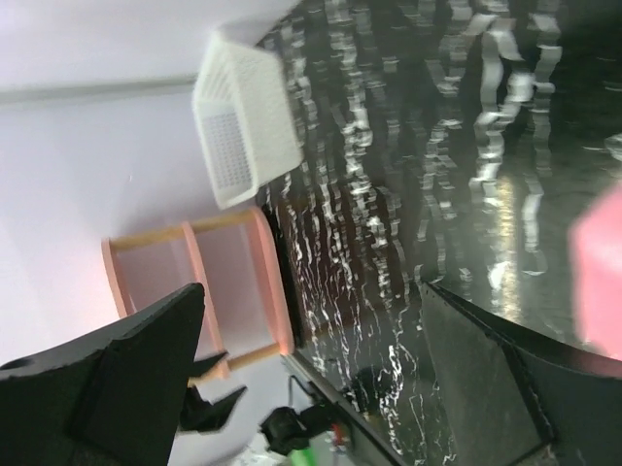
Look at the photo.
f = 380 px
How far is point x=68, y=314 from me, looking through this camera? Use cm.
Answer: 87 centimetres
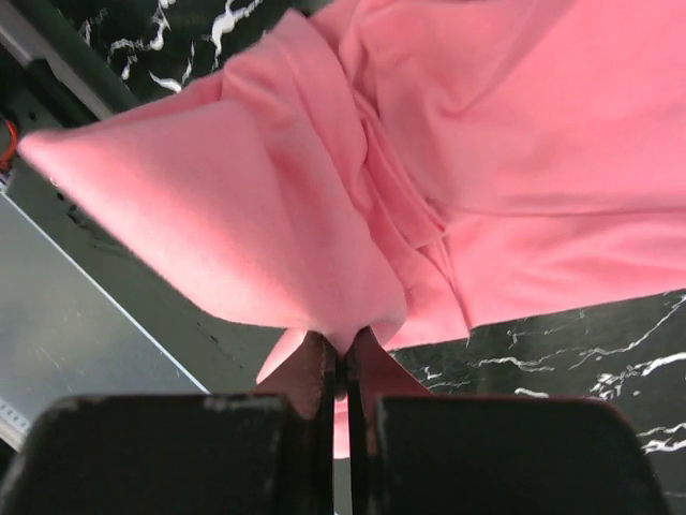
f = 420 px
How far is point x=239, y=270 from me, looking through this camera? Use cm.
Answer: 11 centimetres
